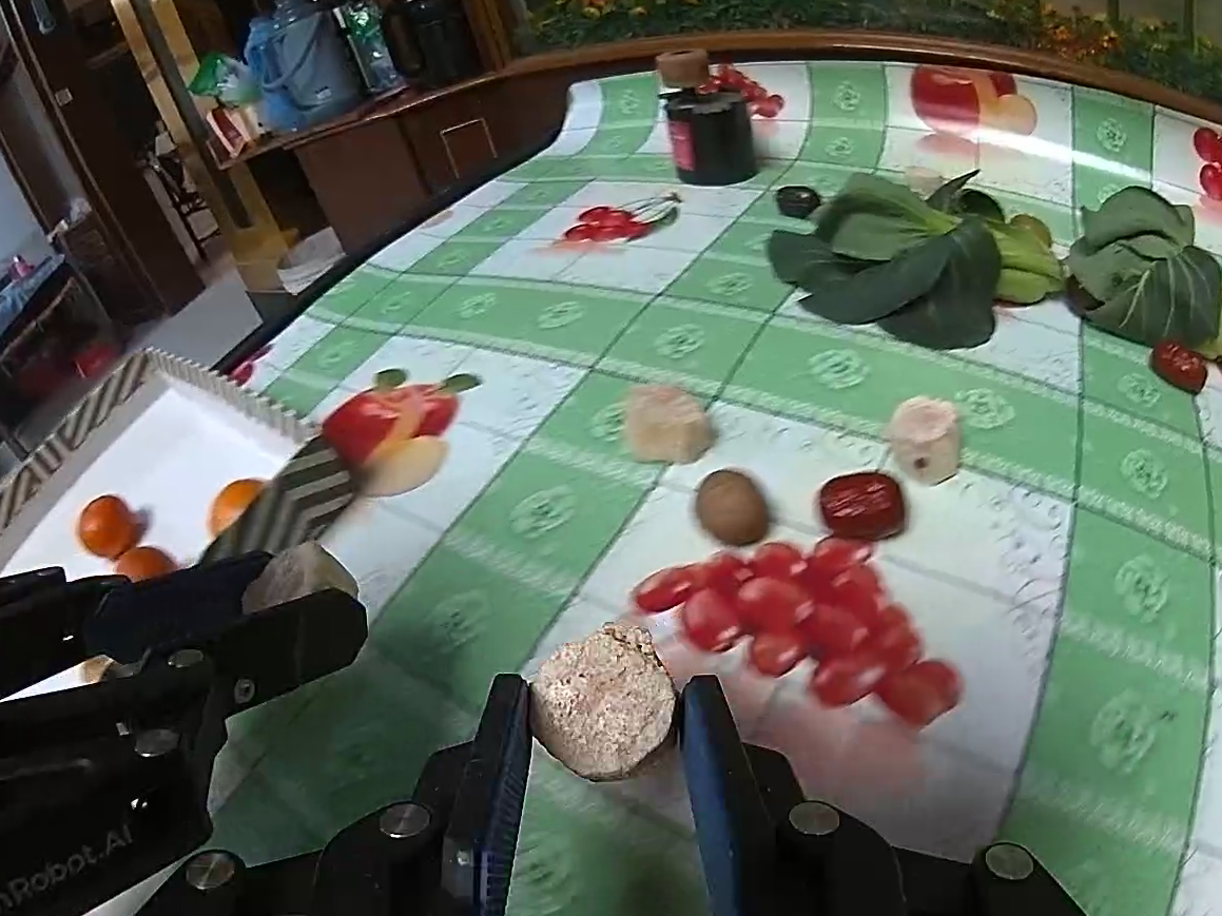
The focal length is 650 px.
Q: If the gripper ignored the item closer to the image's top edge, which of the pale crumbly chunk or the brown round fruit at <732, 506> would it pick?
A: The pale crumbly chunk
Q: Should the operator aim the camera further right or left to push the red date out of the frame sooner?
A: Left
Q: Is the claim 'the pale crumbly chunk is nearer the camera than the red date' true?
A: Yes
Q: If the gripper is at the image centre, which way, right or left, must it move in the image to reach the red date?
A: Right
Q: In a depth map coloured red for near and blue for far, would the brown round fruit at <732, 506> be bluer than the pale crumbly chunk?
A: Yes
